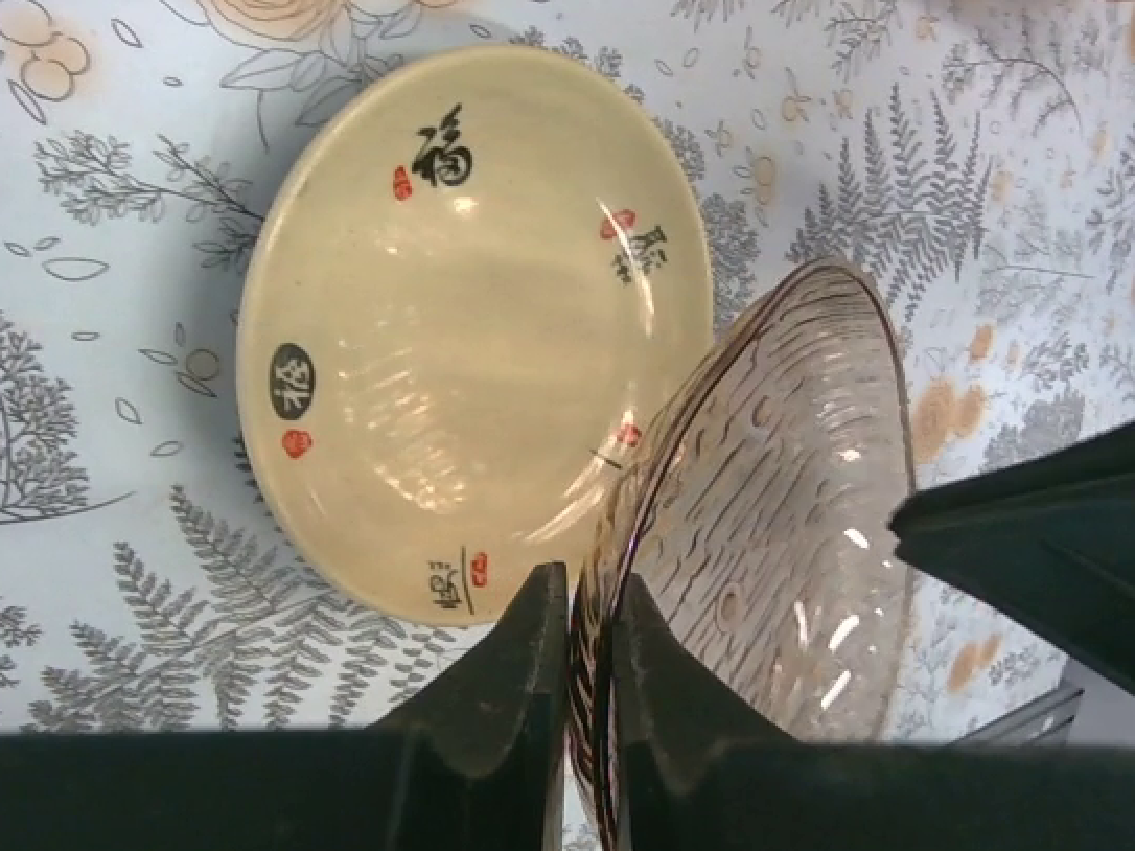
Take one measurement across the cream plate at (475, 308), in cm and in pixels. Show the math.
Physical size ≈ 14.2 cm
Edges: (316, 563), (607, 82)
Size in pixels = √((607 − 316)² + (563 − 82)²) = 562 px
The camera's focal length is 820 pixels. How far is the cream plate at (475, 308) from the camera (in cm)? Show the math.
Distance = focal length × physical size ÷ size in pixels = 820 × 14.2 ÷ 562 = 20.7 cm
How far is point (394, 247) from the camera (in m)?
0.200
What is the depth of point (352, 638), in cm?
23.9
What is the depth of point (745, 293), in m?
0.306
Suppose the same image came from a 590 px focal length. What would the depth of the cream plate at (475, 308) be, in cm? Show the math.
Distance = focal length × physical size ÷ size in pixels = 590 × 14.2 ÷ 562 = 14.9 cm
